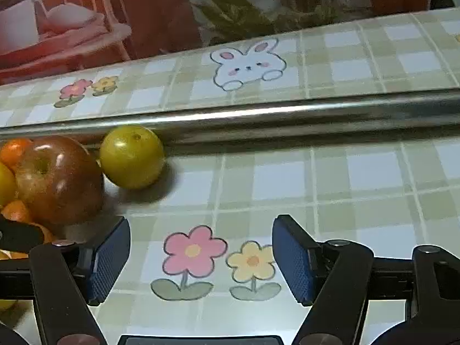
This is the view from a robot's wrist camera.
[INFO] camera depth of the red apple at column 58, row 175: 26 cm
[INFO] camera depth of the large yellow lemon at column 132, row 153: 28 cm
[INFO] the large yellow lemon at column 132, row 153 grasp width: 5 cm
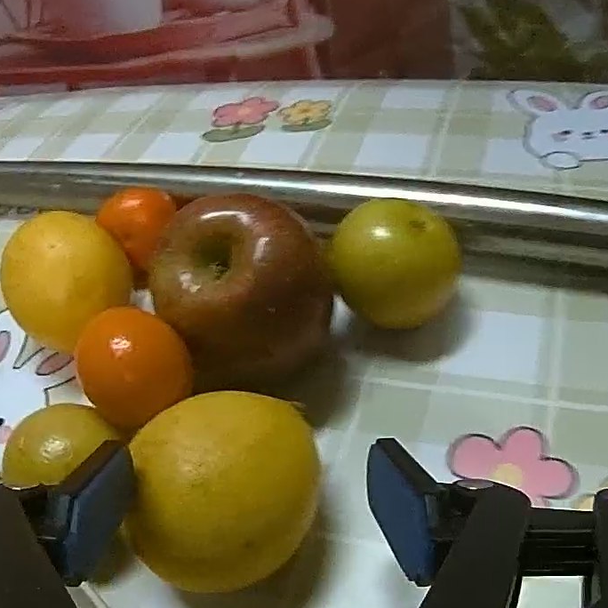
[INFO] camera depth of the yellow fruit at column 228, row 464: 16 cm
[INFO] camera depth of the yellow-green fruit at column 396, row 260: 22 cm
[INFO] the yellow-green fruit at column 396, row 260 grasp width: 5 cm
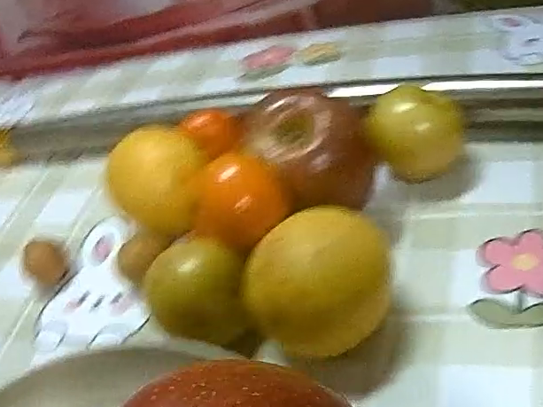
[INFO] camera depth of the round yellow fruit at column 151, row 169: 32 cm
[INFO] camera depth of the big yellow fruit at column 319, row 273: 23 cm
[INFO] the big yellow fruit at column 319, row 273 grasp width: 5 cm
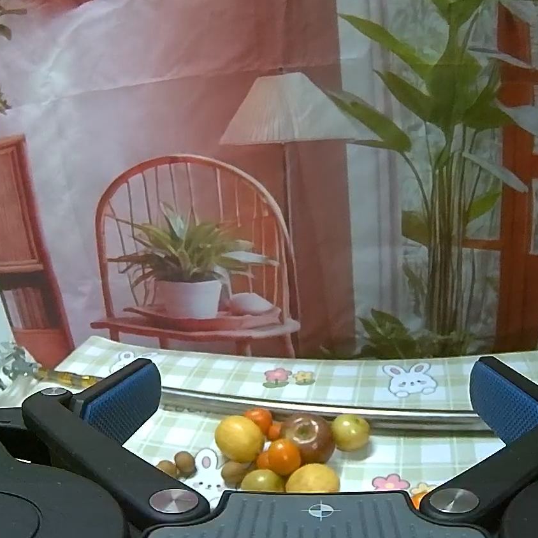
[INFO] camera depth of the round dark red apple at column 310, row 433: 51 cm
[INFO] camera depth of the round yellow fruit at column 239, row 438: 52 cm
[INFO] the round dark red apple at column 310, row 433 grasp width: 4 cm
